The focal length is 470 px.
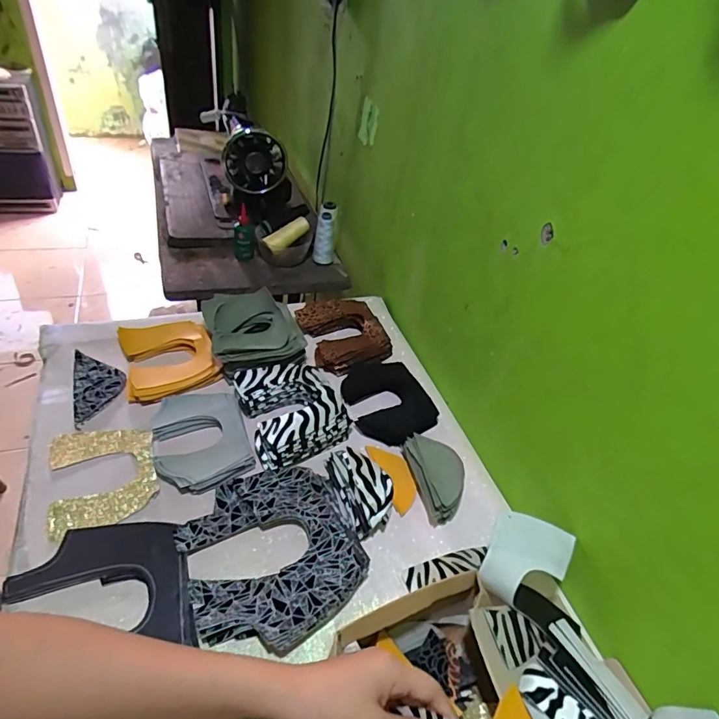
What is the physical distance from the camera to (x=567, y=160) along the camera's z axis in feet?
1.629

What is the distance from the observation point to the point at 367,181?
40.62 inches

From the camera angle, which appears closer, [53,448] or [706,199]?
[706,199]

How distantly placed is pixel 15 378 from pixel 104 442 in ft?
4.113

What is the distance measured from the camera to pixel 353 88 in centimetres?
100.0

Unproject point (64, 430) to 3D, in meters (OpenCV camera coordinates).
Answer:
(-0.409, 0.098, 0.650)

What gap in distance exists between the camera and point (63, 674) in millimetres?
285

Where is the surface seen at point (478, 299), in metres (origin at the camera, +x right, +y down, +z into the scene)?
(0.170, -0.086, 0.670)

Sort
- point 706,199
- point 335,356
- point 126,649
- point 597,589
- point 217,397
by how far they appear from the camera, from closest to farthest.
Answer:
point 126,649 < point 706,199 < point 597,589 < point 217,397 < point 335,356

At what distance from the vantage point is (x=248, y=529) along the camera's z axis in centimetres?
57.3

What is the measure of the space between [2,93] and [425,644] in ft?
8.828

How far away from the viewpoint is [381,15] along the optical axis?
814mm

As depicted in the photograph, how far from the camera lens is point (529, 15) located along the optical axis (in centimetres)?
51.5

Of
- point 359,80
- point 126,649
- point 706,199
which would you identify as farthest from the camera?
point 359,80

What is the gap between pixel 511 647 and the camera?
0.458 metres

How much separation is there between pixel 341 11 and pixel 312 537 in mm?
991

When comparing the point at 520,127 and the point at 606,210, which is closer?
the point at 606,210

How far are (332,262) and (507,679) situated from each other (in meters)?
0.841

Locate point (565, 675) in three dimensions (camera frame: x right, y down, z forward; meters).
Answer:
(0.204, 0.311, 0.463)

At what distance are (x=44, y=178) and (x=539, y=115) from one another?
2.524 m

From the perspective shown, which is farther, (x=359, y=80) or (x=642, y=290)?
(x=359, y=80)

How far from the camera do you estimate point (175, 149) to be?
1.355m

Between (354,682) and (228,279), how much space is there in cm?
79.7
